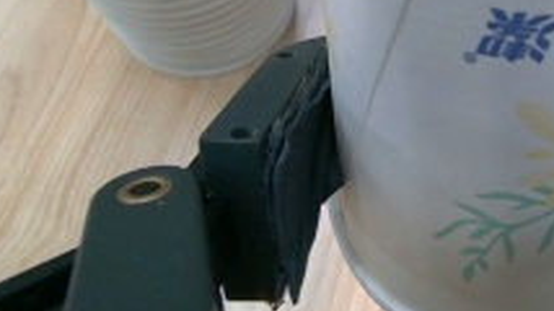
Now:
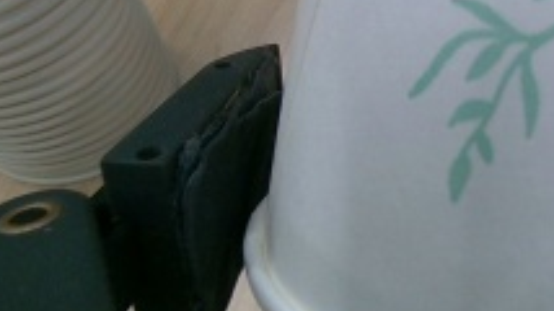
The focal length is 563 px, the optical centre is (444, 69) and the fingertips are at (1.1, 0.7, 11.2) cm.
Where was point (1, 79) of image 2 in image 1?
out of view
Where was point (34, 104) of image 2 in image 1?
[189, 2]
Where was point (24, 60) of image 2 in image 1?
out of view
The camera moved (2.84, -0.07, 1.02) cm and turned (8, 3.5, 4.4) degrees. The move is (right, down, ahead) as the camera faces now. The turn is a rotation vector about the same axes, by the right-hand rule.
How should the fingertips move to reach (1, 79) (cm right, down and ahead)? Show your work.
Same point in image 1: out of view, so can't triangulate
Estimated depth ~ 15.3 cm
Right of the camera ~ -12.2 cm
Down from the camera ~ 0.3 cm
From the fingertips = (right, down, depth) - fingertips = (-12.2, 0.3, 15.3) - (1.1, 0.7, 11.2) = (-13.3, -0.4, 4.1) cm
Is that point where the fingertips would close? no
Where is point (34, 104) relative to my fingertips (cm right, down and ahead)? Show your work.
Same point in image 1: (189, 2)
Lens distortion: small
With the camera's turn undone = (189, 2) rotated by (-8, -3.5, -4.4) degrees = (146, 102)
Shift in x = 146 - 34 = 112 px
Pixels from centre = 146 - 444 = -298 px
Depth = (focal length * move right - pixels from centre * move ahead) / shift = (563 * 2.84 - (-298) * 1.02) / 112 = (1598.92 - (-303.96)) / 112 = 1902.88 / 112 = 17.0 cm
Right of the camera = (x - centre x) * depth / focal length = (34 - 444) * 17.0 / 563 = -12.4 cm
Down from the camera = (y - centre y) * depth / focal length = (104 - 69) * 17.0 / 563 = 1.1 cm
From the fingertips = (right, down, depth) - fingertips = (-12.4, 1.1, 17.0) - (1.1, 0.7, 11.2) = (-13.5, 0.4, 5.8) cm
Is that point where the fingertips would close? no
